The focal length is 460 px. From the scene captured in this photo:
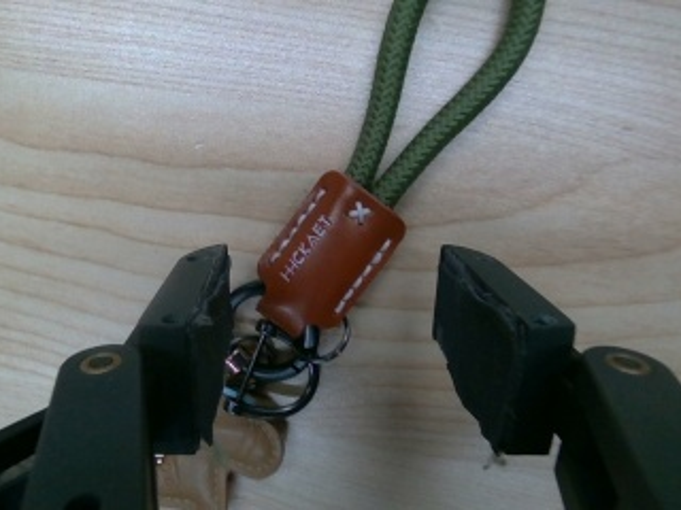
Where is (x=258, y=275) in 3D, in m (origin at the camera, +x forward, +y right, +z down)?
(0.113, -0.020, 0.005)

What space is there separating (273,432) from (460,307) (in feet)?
0.21

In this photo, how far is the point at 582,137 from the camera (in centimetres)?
11.5

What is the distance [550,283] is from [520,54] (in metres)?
0.06

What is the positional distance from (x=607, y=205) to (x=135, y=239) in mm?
120

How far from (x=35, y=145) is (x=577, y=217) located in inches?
5.57

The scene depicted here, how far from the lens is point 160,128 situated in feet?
0.38

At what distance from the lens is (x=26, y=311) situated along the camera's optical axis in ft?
0.41

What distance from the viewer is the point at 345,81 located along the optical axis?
0.11 metres

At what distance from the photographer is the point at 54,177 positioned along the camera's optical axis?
119 millimetres

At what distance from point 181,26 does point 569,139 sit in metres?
0.10

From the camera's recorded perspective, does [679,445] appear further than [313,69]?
No

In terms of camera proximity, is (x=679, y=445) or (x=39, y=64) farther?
(x=39, y=64)

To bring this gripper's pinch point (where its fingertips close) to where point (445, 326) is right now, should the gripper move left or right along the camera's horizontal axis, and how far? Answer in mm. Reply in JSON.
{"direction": "right", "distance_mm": 23}

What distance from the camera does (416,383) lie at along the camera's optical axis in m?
0.13

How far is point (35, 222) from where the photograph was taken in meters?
0.12

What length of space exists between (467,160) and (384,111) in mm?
24

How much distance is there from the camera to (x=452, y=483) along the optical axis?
0.430 ft

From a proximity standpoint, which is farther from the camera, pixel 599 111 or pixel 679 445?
pixel 599 111

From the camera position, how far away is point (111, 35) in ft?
0.37

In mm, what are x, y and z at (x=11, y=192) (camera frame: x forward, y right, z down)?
(120, -91, -17)

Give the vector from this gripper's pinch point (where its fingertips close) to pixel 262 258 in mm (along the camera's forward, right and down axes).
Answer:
(1, -17, -6)

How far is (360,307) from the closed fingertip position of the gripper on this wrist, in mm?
14

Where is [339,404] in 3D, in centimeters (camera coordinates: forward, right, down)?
(12.8, -0.1, 4.1)

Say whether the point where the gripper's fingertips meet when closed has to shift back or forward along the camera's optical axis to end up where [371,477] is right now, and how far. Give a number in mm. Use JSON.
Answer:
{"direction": "forward", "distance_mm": 18}
